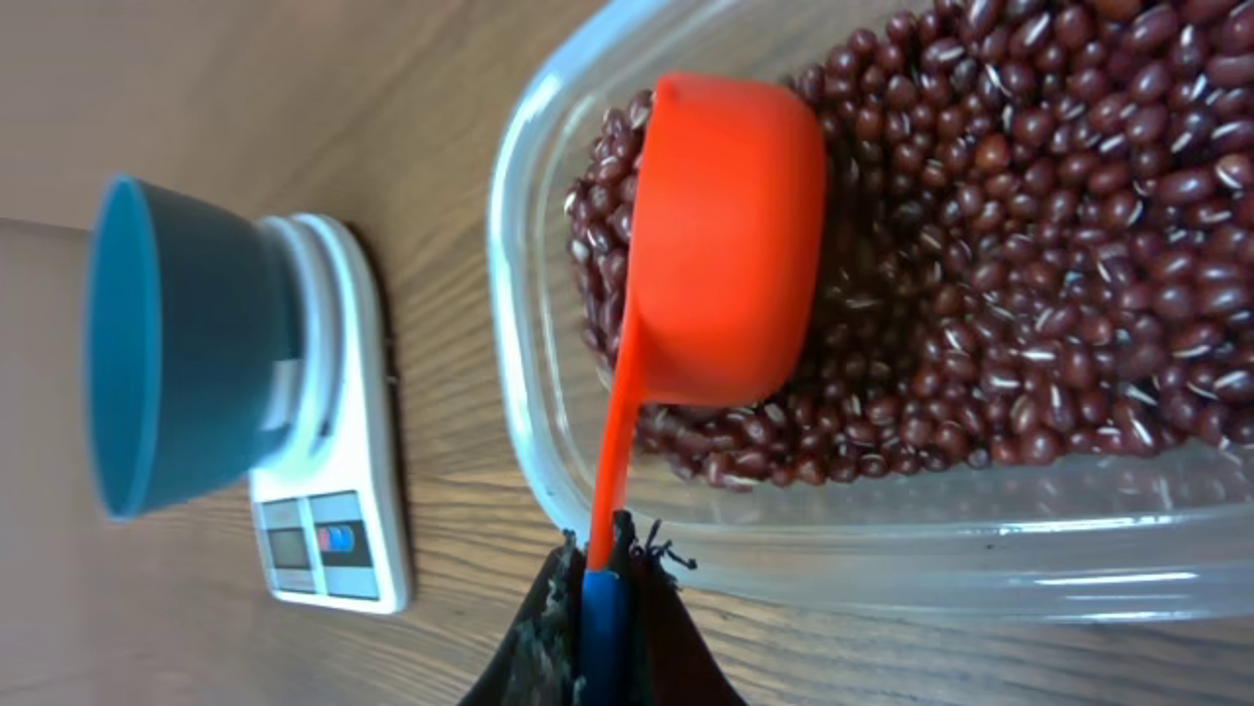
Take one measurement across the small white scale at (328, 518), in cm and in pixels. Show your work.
Physical size ≈ 21.0 cm
Edge pixels: (297, 216), (338, 606)
Apparent size = √((338 − 297)² + (606 − 216)²) = 392 px
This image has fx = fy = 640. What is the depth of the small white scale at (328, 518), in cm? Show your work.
Distance from the camera = focal length × physical size ÷ apparent size = 640 × 21.0 ÷ 392 = 34.3 cm
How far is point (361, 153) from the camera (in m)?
0.363
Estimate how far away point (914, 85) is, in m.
0.129
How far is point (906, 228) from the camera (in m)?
0.137
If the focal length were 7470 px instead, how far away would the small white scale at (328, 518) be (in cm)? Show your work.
Distance from the camera = focal length × physical size ÷ apparent size = 7470 × 21.0 ÷ 392 = 400.2 cm
